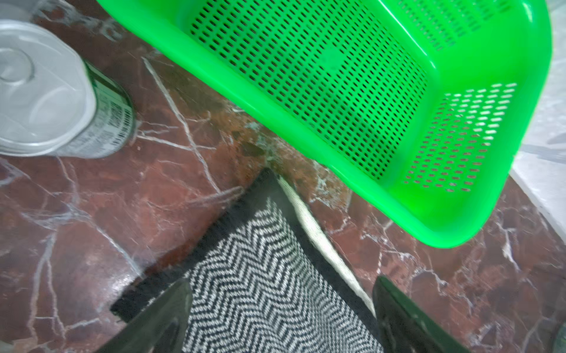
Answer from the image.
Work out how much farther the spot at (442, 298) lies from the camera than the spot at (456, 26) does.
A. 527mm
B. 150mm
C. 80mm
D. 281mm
C. 80mm
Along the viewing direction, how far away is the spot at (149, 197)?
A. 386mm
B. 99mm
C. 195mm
C. 195mm
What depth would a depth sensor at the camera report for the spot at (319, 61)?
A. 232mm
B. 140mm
A. 232mm
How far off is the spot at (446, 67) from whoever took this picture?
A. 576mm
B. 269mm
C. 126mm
B. 269mm
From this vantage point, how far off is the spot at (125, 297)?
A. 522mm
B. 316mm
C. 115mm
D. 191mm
D. 191mm
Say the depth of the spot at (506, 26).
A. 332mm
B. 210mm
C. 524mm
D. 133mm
B. 210mm
